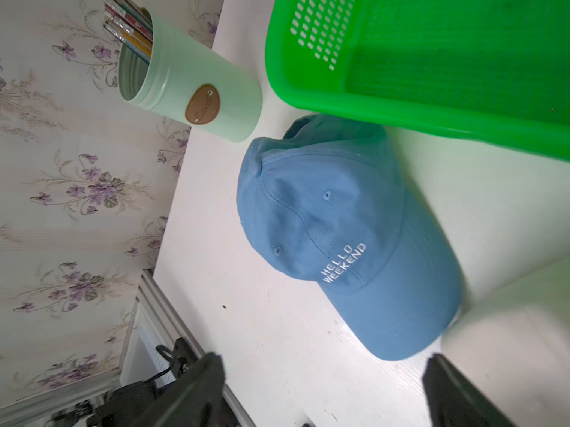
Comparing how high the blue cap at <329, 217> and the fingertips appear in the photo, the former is higher.
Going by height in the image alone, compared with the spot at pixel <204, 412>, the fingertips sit higher.
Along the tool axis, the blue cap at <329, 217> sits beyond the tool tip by 5.2 in.
